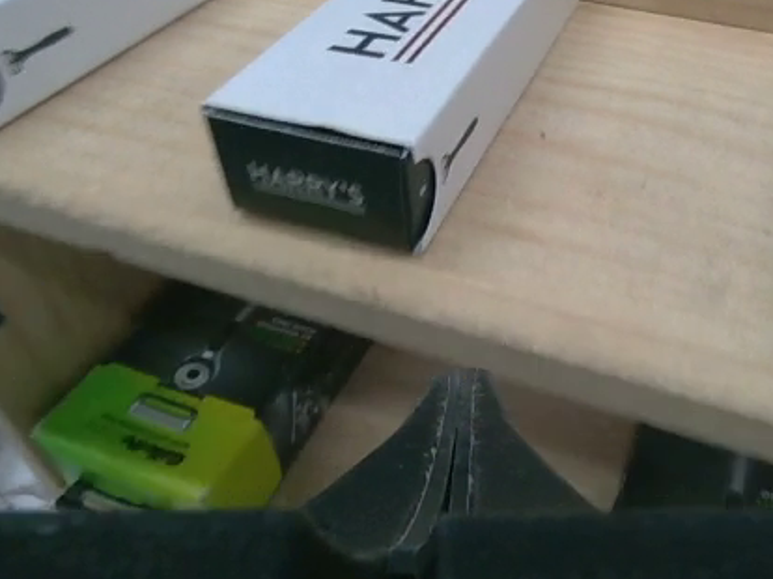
1. Looking at this frame, how far are the fingertips from the shelf board at pixel 635,256? A rough figure will do. Tell me briefly.
Estimated at 66mm.
